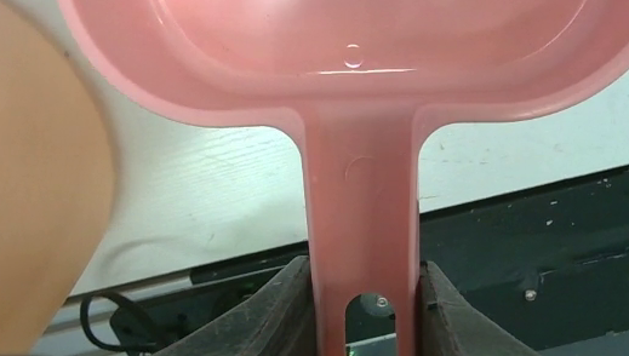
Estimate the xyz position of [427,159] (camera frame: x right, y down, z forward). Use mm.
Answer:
(71, -12, 326)

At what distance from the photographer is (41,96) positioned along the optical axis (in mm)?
274

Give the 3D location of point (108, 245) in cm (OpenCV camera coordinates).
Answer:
(-13.4, 4.5, 36.2)

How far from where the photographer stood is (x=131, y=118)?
0.328 metres

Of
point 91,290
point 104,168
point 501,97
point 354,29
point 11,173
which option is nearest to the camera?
point 501,97

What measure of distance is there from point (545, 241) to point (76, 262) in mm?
288

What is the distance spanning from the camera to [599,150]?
12.53 inches

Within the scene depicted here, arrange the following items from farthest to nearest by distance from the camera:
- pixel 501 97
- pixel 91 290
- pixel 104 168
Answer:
pixel 91 290
pixel 104 168
pixel 501 97

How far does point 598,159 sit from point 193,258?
27.6cm

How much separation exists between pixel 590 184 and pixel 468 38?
0.794 ft

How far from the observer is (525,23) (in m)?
0.132

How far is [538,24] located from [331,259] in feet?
0.263

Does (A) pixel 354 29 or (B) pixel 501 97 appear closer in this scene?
(B) pixel 501 97

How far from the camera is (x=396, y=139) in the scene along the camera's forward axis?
4.48 inches

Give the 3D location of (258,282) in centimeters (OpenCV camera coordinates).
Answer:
(-3.7, 7.2, 36.3)

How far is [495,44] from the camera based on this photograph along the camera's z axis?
0.440ft

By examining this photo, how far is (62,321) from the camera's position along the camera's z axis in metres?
0.388

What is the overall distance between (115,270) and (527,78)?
32.2cm

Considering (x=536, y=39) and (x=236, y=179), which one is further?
(x=236, y=179)

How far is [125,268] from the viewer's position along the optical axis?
369mm

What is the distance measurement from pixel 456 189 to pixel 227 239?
155 millimetres

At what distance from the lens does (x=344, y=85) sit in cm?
12.6

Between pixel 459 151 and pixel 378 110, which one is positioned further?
pixel 459 151
